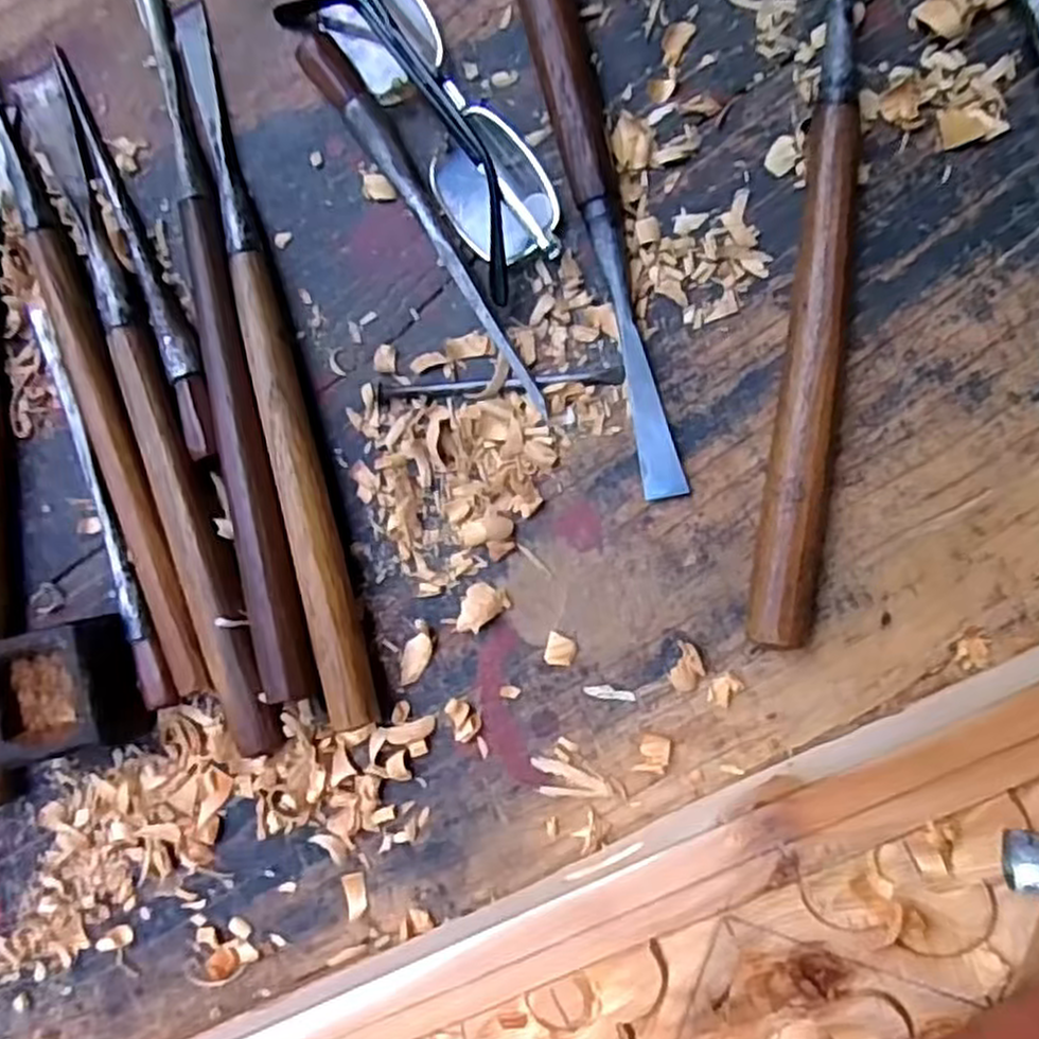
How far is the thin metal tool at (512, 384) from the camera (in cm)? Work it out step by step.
Opposite edges: (376, 394), (624, 376)
True size parallel to the image plane ≈ 8.1 cm
Apparent size = √((624 - 376)² + (394 - 376)²) = 249 px
Focal length ≈ 820 px
Distance from the camera = focal length × true size / apparent size = 820 × 8.1 / 249 = 26.7 cm
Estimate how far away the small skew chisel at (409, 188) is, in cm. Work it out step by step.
Opposite edges: (298, 43), (545, 401)
True size parallel to the image plane ≈ 14.1 cm
Apparent size = √((545 - 298)² + (401 - 43)²) = 435 px
Distance from the camera = focal length × true size / apparent size = 820 × 14.1 / 435 = 26.6 cm
